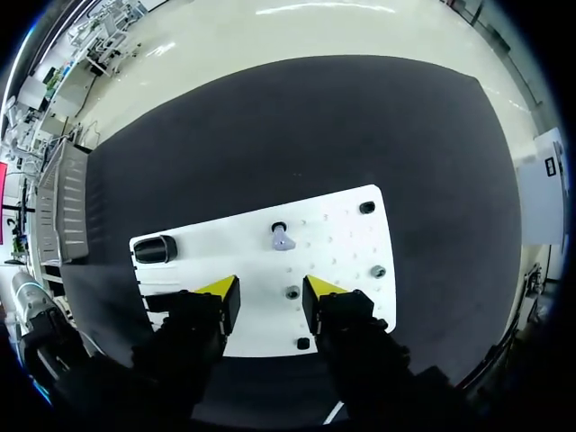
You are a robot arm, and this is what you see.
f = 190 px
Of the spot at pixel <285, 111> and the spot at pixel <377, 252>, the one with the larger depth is the spot at pixel <285, 111>.
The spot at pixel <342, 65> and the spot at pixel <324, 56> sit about 2.8 cm from each other.
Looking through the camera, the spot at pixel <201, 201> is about 18.7 cm away.
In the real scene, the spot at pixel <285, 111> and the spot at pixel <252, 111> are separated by 3.7 cm, point to point.
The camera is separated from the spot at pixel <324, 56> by 18.5 cm.
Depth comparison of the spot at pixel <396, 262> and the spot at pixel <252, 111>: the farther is the spot at pixel <252, 111>.
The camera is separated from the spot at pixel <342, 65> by 18.0 cm.
